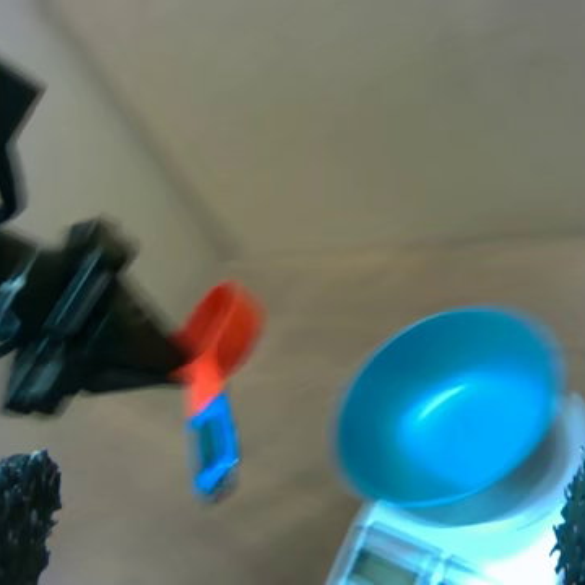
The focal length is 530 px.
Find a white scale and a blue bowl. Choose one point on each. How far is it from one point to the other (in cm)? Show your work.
White scale: pixel (475, 543), depth ≈ 35.9 cm
Blue bowl: pixel (454, 395), depth ≈ 44.0 cm
Difference across the image ≈ 8.5 cm
Depth difference = 44.0 - 35.9 = 8.1 cm
Straight-line distance = √(difference across the image² + depth difference²) = √(8.5² + 8.1²) = 11.7 cm
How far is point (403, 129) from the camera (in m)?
0.61
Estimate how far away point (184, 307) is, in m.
1.09
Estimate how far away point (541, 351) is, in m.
0.35
